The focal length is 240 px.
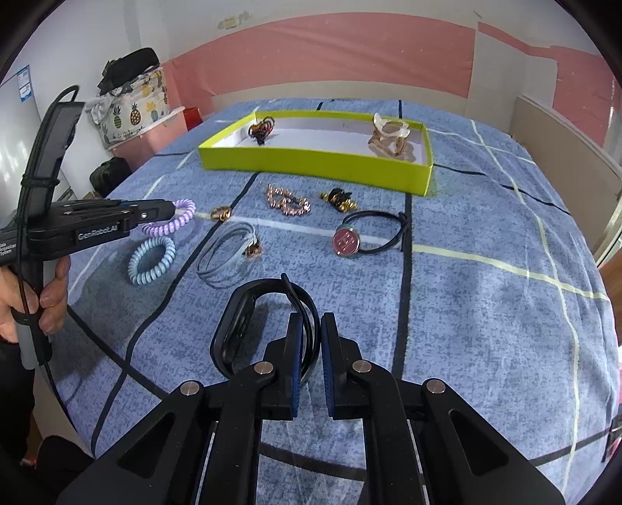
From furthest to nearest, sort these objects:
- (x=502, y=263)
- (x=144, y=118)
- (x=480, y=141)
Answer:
(x=144, y=118), (x=480, y=141), (x=502, y=263)

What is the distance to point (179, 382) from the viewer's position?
0.112 meters

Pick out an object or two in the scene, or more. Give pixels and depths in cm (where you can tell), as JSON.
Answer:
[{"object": "black band", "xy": [248, 315]}, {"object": "bed", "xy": [485, 272], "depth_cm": 14.8}]

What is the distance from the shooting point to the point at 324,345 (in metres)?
0.092

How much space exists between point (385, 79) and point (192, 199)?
4.421 feet

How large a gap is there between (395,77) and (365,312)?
4.652 ft

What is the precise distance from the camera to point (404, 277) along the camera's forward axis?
15.4 centimetres

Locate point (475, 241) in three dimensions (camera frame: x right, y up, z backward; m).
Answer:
(0.142, 0.017, -0.169)

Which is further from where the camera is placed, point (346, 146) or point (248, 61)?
point (248, 61)

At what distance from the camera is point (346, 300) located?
146 millimetres

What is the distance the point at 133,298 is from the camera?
0.154 m

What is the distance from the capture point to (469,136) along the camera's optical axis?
0.329 meters

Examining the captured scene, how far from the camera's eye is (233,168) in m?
0.265

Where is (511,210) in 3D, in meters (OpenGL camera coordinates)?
(0.224, 0.056, -0.192)

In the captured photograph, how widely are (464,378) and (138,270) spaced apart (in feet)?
0.856

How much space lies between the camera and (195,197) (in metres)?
0.240

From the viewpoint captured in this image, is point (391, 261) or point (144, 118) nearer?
point (391, 261)

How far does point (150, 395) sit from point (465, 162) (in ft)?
1.355
